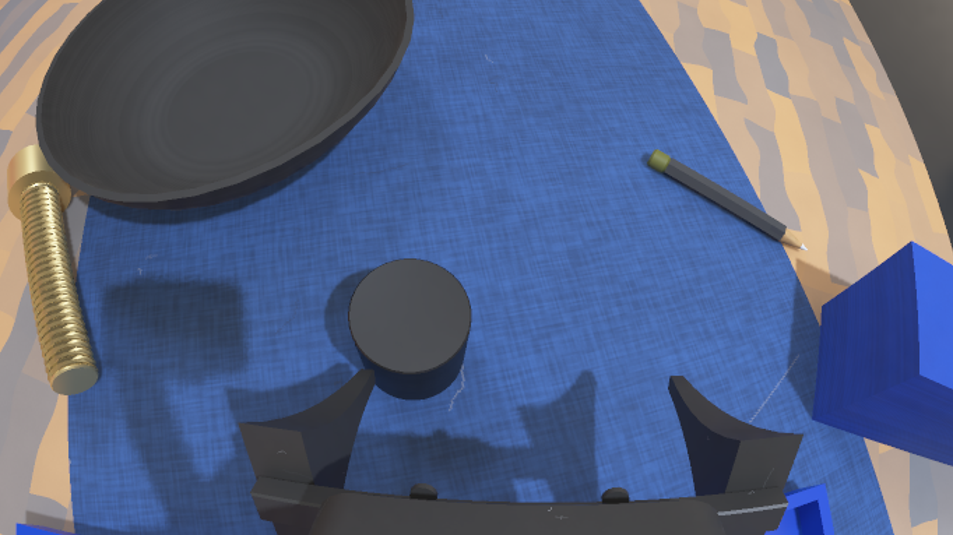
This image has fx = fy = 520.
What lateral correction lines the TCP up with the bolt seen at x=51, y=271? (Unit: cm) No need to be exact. Something like 17 cm left.
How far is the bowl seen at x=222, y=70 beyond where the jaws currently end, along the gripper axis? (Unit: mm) It's 109 mm.
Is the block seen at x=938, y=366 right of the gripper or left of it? My answer: right.
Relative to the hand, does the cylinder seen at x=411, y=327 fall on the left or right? Left!
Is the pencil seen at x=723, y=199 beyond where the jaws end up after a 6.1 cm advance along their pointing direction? yep
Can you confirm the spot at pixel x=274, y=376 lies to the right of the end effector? nope
